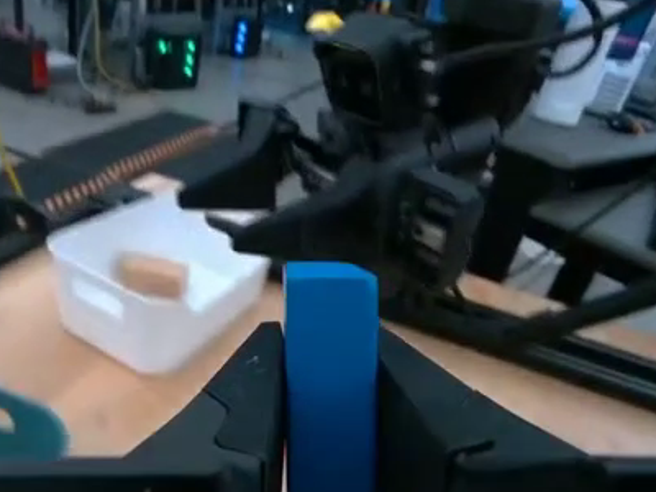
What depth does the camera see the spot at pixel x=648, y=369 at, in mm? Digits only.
584

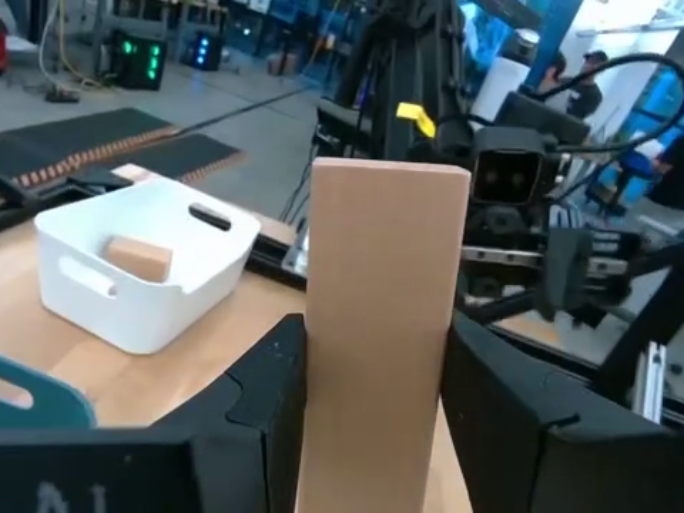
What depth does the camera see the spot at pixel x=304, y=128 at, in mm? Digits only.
4705

